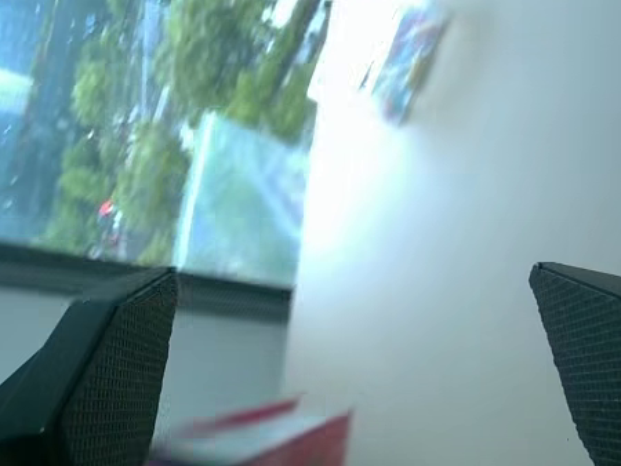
Now find how far the surface at 145,324 is from the surface at 145,437. Use cm. Roughly is fine.
2 cm
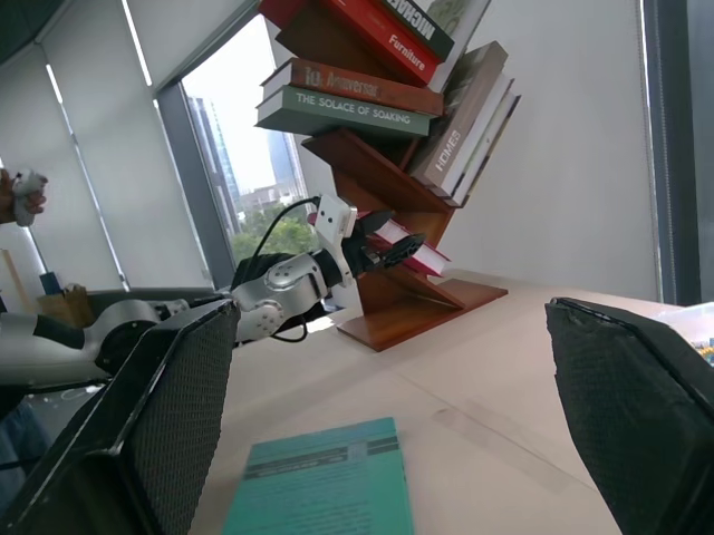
Now find how far the surface at 386,473 is from the surface at 468,119.
(A) 54 cm
(B) 27 cm
(A) 54 cm
